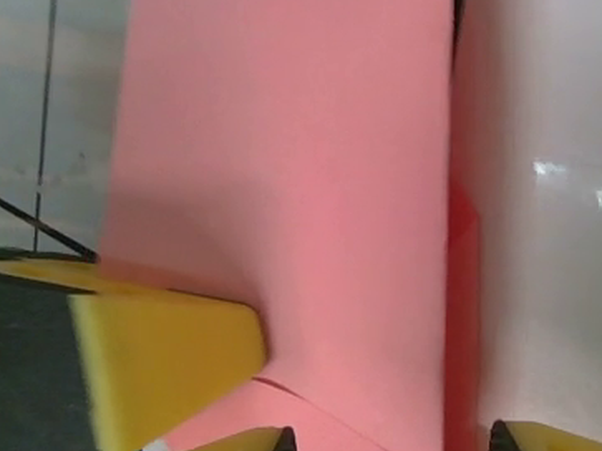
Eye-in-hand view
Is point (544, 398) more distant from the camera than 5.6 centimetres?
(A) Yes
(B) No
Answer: (A)
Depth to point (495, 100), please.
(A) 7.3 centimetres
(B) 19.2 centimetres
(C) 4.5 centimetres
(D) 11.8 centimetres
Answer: (D)
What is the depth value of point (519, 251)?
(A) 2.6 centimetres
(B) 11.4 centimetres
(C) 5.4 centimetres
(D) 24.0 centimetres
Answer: (B)
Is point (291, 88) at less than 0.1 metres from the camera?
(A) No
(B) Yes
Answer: (A)
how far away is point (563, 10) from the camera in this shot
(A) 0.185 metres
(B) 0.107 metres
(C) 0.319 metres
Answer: (B)
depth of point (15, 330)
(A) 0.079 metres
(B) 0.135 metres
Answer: (B)
